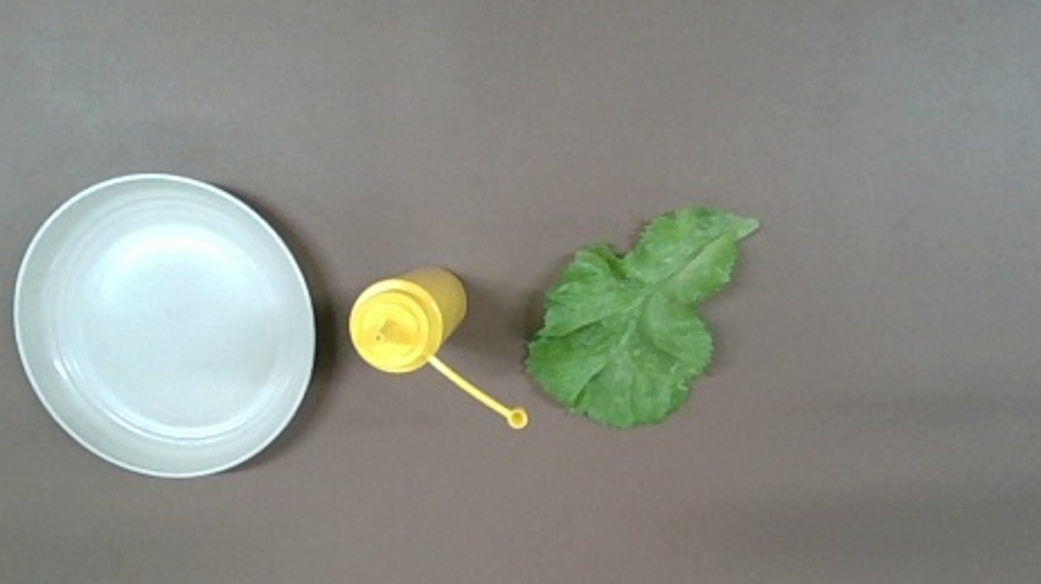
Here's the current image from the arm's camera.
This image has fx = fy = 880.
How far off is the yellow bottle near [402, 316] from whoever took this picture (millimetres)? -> Around 437 mm.
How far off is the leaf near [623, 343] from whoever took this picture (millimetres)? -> Around 578 mm.
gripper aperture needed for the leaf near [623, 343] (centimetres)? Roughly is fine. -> Just about 10 cm.
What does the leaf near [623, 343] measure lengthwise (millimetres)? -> 144 mm, roughly.
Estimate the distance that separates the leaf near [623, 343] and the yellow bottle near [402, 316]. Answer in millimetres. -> 189 mm or so.
